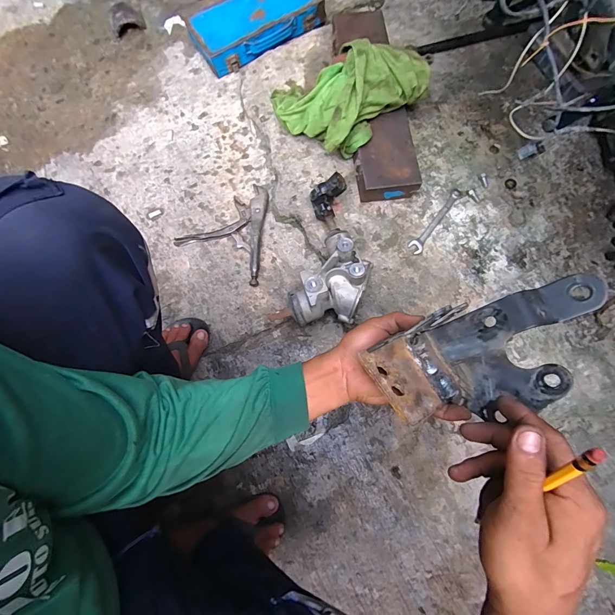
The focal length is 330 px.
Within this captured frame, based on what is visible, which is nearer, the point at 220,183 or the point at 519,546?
the point at 519,546

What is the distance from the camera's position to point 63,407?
0.244m

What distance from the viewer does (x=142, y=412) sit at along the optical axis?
315 millimetres

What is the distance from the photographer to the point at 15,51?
87.5 cm

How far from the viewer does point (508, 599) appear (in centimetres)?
20.6

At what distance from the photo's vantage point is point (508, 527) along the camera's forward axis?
0.211m

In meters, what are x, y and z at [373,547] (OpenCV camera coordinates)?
(0.112, 0.409, 0.563)

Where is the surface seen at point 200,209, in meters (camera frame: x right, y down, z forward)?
(-0.237, -0.218, 0.730)

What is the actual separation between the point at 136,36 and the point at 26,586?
113.4 centimetres

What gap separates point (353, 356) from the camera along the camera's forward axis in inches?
14.47

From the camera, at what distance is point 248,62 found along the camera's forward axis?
2.649 ft

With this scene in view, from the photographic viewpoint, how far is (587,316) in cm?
63.1

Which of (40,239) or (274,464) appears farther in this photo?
(274,464)

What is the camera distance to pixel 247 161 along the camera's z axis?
0.754 metres

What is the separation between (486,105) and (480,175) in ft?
0.624

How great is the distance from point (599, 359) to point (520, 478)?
56.3 cm

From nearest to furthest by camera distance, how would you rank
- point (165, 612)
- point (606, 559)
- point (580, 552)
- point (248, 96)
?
1. point (580, 552)
2. point (165, 612)
3. point (606, 559)
4. point (248, 96)

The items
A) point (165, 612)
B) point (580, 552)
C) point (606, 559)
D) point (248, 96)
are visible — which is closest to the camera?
point (580, 552)

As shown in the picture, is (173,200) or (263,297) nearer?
(263,297)

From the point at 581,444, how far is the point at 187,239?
2.801ft

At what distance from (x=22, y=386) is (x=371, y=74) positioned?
26.51 inches

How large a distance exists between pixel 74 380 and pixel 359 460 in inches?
19.05

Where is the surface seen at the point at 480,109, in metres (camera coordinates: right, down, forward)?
(0.387, -0.441, 0.737)
